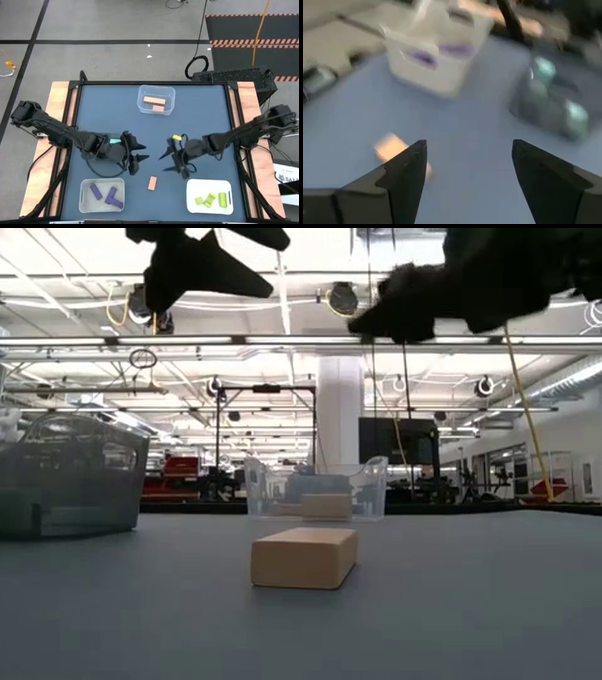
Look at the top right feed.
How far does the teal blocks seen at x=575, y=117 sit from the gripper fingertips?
24.0 cm.
